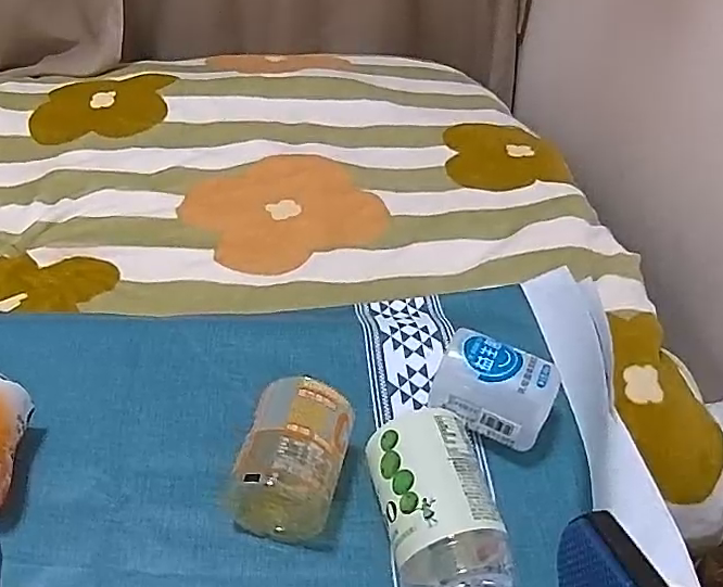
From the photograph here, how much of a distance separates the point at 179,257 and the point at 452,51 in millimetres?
979

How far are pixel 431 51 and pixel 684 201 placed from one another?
785 mm

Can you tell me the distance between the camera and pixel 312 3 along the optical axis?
4.608 ft

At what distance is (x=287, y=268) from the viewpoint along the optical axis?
838 mm

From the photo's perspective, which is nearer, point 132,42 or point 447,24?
point 132,42

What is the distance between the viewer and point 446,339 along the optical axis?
50.5cm

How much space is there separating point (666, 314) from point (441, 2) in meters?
0.876

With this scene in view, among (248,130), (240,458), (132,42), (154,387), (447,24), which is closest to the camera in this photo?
(240,458)

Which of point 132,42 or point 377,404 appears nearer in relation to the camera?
point 377,404

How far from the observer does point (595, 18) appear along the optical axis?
3.699 ft

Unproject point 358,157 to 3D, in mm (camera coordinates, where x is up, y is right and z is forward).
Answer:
(214, -2, 1040)

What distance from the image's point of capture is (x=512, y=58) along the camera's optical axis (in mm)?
1455

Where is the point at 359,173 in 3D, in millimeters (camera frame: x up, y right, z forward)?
(183, -1, 1005)

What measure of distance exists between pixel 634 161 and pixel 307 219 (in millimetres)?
590

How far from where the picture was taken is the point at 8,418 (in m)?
0.359

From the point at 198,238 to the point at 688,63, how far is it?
78.0 centimetres

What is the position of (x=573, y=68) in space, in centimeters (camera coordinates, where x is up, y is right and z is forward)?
(44.5, 43.0, 123.1)

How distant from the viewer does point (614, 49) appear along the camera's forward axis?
1.087 metres

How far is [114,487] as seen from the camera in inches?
14.89

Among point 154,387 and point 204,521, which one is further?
point 154,387

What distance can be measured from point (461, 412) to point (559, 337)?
0.131m

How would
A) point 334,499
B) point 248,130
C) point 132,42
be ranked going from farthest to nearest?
point 132,42
point 248,130
point 334,499

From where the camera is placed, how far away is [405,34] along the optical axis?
1484mm
